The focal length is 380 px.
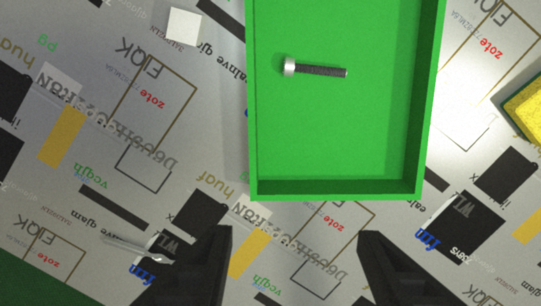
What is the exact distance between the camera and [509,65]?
0.37 meters

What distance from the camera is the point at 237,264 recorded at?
1.476 ft

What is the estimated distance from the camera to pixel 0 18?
1.190 feet

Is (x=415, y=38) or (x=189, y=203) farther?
(x=189, y=203)

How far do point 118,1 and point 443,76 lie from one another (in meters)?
0.32

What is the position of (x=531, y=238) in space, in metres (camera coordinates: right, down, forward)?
(0.298, 0.098, 0.436)

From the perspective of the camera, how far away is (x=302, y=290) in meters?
0.46

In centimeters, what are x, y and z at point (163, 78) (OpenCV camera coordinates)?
(-10.7, -7.4, 38.0)

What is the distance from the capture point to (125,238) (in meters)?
0.44

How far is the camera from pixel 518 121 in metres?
0.37

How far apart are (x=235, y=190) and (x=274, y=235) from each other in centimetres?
7.1

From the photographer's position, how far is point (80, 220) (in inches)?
17.03

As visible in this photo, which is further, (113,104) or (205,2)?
(113,104)

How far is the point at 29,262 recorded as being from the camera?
45.1cm

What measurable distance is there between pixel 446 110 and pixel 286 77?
0.17 m

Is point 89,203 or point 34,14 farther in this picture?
point 89,203

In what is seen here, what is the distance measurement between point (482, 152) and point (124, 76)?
14.91 inches

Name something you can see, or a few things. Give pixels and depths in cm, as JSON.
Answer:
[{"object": "block", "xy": [185, 27], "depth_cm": 33.8}, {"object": "bolt", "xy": [311, 69], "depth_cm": 36.0}, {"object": "tray", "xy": [339, 116], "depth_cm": 38.8}]
